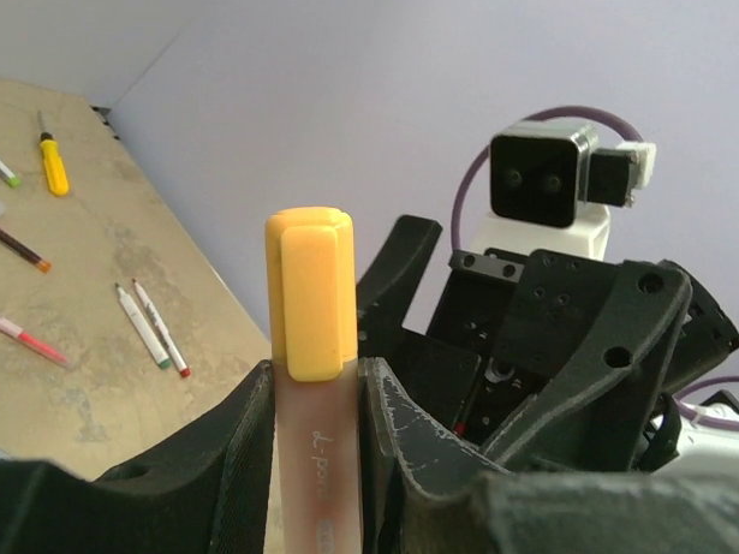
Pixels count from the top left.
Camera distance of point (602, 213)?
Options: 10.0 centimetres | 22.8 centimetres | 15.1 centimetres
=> 22.8 centimetres
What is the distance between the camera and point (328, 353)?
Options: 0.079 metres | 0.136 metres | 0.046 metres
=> 0.136 metres
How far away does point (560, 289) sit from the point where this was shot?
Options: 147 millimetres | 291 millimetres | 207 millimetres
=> 207 millimetres
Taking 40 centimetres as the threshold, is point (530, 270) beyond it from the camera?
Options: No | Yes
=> No
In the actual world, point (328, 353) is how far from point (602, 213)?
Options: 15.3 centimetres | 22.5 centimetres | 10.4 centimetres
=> 15.3 centimetres
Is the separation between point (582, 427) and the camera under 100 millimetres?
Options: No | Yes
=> No
